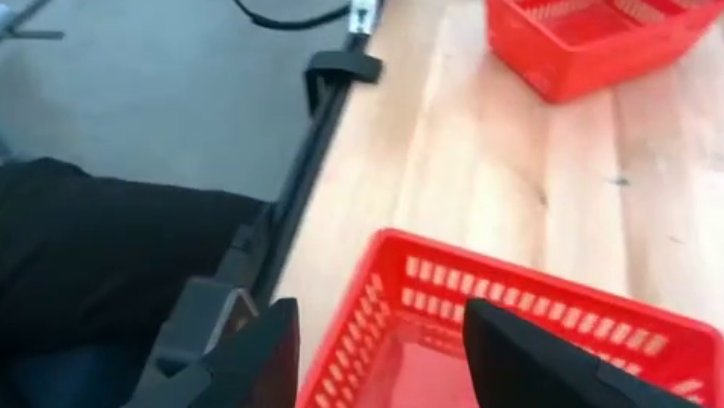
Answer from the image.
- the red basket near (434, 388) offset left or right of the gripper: Right by 1.4 inches
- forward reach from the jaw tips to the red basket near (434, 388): 4.2 inches
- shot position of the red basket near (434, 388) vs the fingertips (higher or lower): Lower
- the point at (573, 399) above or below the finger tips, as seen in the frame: Below
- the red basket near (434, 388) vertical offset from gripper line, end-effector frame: Down by 4.1 inches
